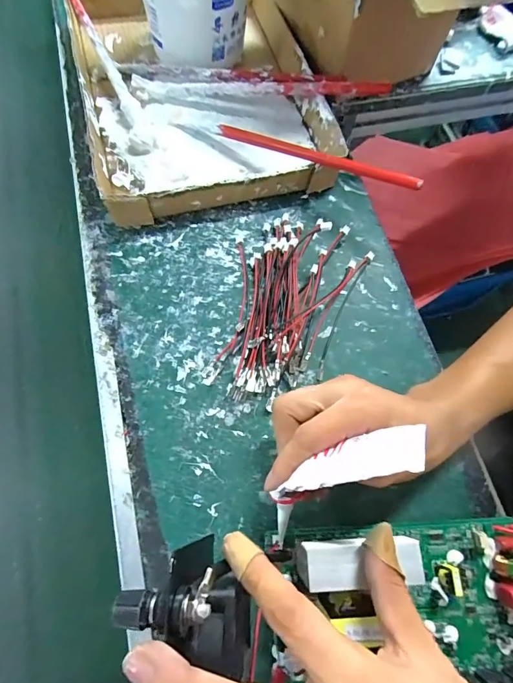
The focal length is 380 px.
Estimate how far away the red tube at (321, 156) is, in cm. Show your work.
Edge pixels: (219, 129), (421, 186)
Actual size ≈ 19.2 cm
Apparent size = √((421 − 219)² + (186 − 129)²) = 210 px
Distance from the camera = focal length × actual size / apparent size = 380 × 19.2 / 210 = 34.7 cm
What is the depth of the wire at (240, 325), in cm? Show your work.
Edge pixels: (243, 245), (206, 385)
Actual size ≈ 12.7 cm
Apparent size = √((243 − 206)² + (385 − 245)²) = 145 px
Distance from the camera = focal length × actual size / apparent size = 380 × 12.7 / 145 = 33.3 cm
